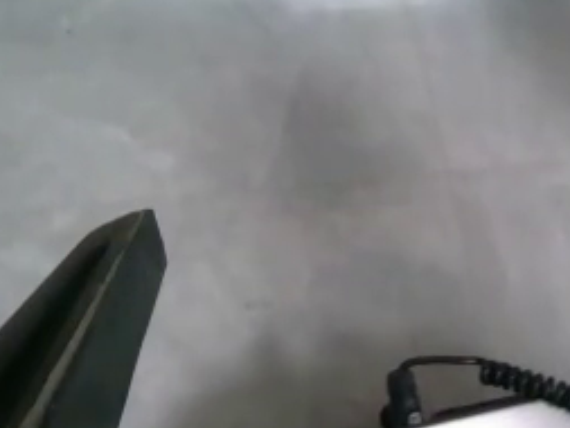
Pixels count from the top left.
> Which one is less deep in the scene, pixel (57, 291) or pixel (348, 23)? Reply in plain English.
Closer: pixel (57, 291)
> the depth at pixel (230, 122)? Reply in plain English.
Close to 84.4 centimeters.
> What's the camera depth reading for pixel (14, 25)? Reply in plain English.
83.2 centimeters, roughly.
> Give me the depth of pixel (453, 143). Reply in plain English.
I'd estimate 88.2 centimeters.
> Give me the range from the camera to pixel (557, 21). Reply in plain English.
Roughly 95.8 centimeters from the viewpoint.
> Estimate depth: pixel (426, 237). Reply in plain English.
Approximately 84.0 centimeters.
